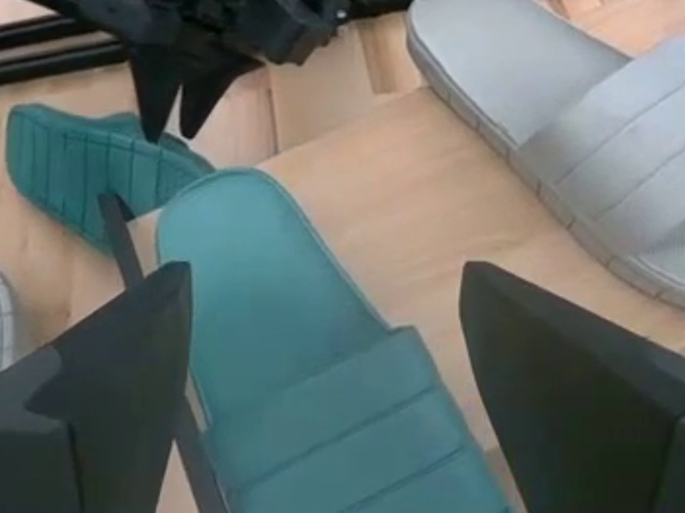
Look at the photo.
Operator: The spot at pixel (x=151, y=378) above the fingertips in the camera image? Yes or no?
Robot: No.
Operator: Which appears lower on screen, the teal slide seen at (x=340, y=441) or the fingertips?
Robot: The teal slide seen at (x=340, y=441) is lower in the photo.
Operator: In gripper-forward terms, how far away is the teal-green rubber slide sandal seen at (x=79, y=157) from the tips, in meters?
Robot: 0.391 m from the fingertips.
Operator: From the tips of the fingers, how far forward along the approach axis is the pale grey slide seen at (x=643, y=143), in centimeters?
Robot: Approximately 18.0 cm.
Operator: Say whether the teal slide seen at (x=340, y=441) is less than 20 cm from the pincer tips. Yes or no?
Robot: Yes
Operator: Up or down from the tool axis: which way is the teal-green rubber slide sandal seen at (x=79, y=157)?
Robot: Shift down.
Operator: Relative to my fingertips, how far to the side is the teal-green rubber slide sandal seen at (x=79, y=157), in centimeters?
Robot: Approximately 17.1 cm left.
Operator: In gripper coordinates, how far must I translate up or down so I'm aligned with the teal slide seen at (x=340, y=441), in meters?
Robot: It's 0.121 m down.
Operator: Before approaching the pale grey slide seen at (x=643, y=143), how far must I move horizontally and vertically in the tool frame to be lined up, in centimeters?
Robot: Go 15.8 cm right and 3.3 cm down.
